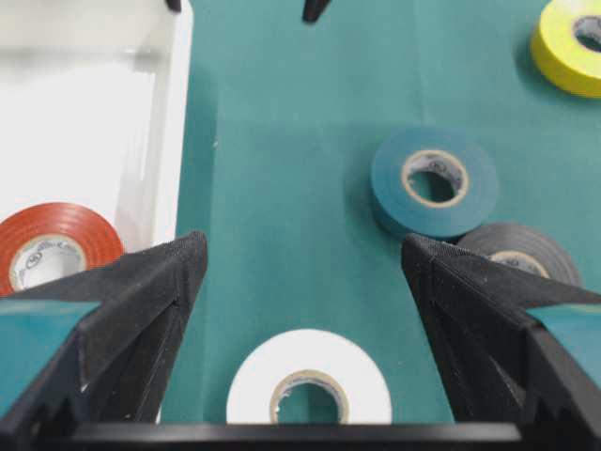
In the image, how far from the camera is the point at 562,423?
8.3 cm

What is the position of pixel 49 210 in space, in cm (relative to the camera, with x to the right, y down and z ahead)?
(-12.1, -0.6, 30.0)

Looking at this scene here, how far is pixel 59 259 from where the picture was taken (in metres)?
0.314

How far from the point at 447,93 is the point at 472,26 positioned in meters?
0.062

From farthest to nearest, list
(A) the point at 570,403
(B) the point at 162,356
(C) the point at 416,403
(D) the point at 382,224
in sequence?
(D) the point at 382,224 > (C) the point at 416,403 > (B) the point at 162,356 > (A) the point at 570,403

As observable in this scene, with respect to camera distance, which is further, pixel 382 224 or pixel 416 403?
pixel 382 224

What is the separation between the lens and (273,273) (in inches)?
12.65

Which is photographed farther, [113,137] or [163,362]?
[113,137]

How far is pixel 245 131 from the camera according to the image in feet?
1.182

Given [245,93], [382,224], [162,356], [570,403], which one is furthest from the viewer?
[245,93]

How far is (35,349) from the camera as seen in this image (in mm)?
91

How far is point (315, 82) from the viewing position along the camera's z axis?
378mm

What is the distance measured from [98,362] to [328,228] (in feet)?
0.792

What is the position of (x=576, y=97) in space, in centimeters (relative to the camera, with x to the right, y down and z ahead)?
(18.3, -8.0, 38.1)

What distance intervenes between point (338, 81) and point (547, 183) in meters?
0.141

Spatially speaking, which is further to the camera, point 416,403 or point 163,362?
point 416,403

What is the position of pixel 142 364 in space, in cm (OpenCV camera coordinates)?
(-3.3, 3.1, 13.3)

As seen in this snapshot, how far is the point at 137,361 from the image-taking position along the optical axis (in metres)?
0.133

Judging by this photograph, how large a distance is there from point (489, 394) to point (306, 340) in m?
0.168

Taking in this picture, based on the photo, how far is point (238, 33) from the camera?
0.394m

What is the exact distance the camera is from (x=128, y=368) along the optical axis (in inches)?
5.19

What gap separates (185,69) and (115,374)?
22.7 centimetres

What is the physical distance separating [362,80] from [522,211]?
5.00 inches
